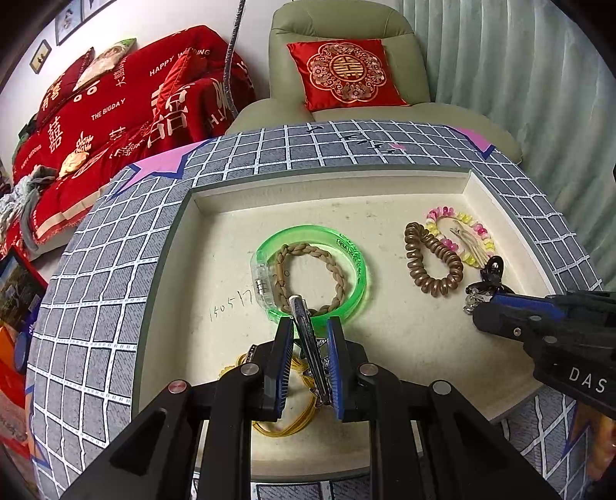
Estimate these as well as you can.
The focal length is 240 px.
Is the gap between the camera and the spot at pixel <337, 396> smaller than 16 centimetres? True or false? true
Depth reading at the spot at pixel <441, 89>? about 83.1 centimetres
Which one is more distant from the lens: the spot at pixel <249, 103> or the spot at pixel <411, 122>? the spot at pixel <249, 103>
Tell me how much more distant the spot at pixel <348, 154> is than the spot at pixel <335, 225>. about 8.3 centimetres
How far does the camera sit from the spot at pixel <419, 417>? about 6.4 centimetres
